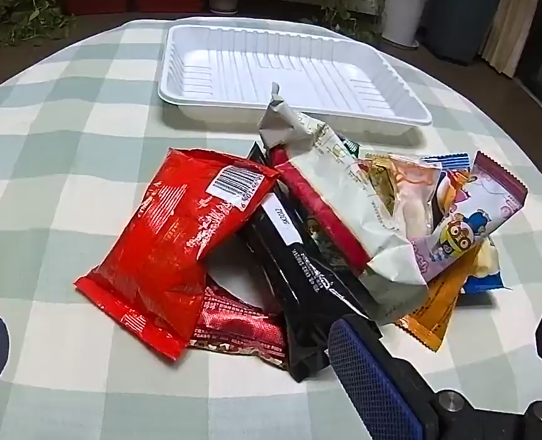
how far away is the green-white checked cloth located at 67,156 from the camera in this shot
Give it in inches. Maybe 12.1 in.
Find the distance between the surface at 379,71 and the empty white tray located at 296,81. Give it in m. Roughly 0.132 m.
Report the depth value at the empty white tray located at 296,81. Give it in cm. 47.2 cm.
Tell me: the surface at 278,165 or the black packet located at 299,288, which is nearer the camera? The black packet located at 299,288, by the look of it.
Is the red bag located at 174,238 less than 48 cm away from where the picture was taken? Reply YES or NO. YES
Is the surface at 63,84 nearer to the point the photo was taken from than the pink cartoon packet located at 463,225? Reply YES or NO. NO
